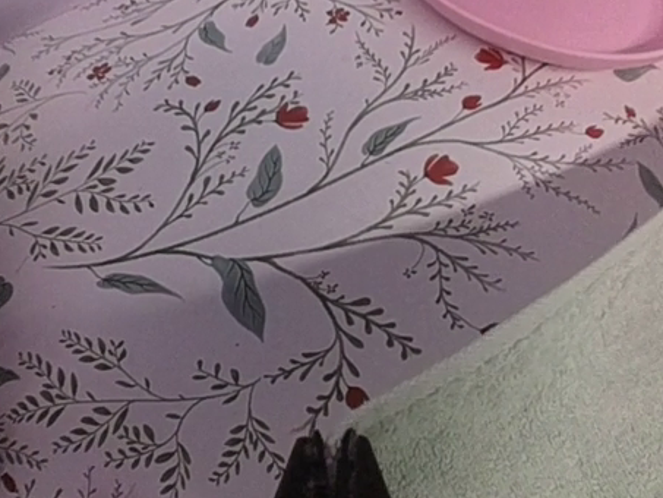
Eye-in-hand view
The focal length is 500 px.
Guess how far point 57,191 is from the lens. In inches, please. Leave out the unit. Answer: 9
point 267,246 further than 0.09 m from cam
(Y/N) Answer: Y
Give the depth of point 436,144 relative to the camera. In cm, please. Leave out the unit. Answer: 22
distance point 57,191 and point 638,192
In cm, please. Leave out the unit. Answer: 28
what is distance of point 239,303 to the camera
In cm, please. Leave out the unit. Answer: 19
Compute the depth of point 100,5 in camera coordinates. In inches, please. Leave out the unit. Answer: 11
